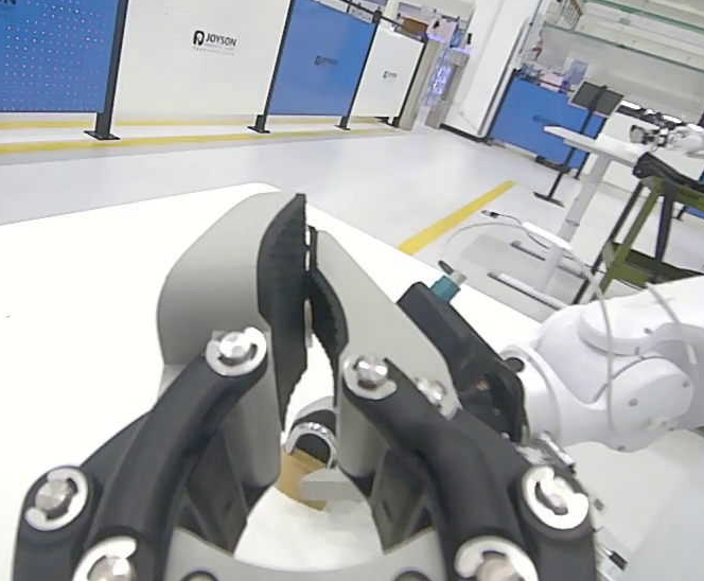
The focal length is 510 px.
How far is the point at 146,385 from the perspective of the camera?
0.417 metres

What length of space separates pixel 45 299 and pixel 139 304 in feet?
0.282

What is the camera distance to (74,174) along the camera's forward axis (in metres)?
2.045

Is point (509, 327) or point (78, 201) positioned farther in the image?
point (78, 201)

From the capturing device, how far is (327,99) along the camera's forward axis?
14.304ft

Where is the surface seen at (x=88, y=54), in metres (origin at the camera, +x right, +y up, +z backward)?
(-1.285, 1.145, -2.280)

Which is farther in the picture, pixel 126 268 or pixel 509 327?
pixel 509 327

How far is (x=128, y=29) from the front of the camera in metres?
2.393

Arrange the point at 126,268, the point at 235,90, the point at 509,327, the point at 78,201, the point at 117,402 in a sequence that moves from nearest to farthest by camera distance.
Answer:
the point at 117,402
the point at 126,268
the point at 509,327
the point at 78,201
the point at 235,90

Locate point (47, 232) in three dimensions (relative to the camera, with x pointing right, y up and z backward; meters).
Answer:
(-0.347, 0.064, -0.550)

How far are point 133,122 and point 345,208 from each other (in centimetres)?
133.7

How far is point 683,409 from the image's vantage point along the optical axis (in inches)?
15.46

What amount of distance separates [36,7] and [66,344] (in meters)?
2.285

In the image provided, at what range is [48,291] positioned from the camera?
0.470m

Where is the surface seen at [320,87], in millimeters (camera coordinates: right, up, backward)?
(-265, 1729, -4175)

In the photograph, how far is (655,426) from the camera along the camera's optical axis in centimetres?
39.3

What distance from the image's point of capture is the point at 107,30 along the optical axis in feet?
7.532

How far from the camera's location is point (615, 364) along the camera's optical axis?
38.2 cm

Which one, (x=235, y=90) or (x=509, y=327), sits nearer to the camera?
(x=509, y=327)

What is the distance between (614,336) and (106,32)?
8.891 ft

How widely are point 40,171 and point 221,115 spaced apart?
163.6 cm

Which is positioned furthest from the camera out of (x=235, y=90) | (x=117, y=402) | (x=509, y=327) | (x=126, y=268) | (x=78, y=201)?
(x=235, y=90)

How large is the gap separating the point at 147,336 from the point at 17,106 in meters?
2.287
